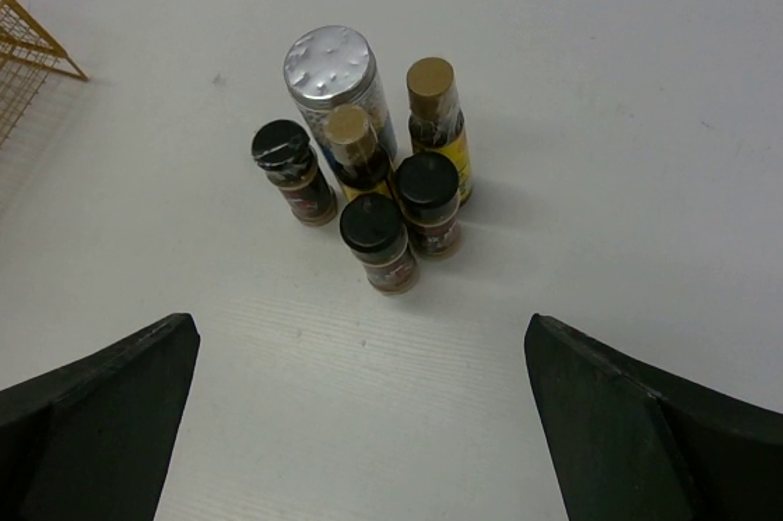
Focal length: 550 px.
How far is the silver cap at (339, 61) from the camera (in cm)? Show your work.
Real span ≈ 5.5 cm
Endpoints: (288, 87), (368, 47)
Apparent span = √((368 − 288)² + (87 − 47)²) = 89 px
Depth = focal length × real span / apparent span = 550 × 5.5 / 89 = 34.0 cm
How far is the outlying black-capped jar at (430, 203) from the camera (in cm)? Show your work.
Real span ≈ 3.7 cm
Endpoints: (401, 206), (458, 202)
Apparent span = √((458 − 401)² + (206 − 202)²) = 57 px
Depth = focal length × real span / apparent span = 550 × 3.7 / 57 = 35.7 cm
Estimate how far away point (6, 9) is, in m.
0.636
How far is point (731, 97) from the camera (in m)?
0.438
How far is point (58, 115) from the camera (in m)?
0.576
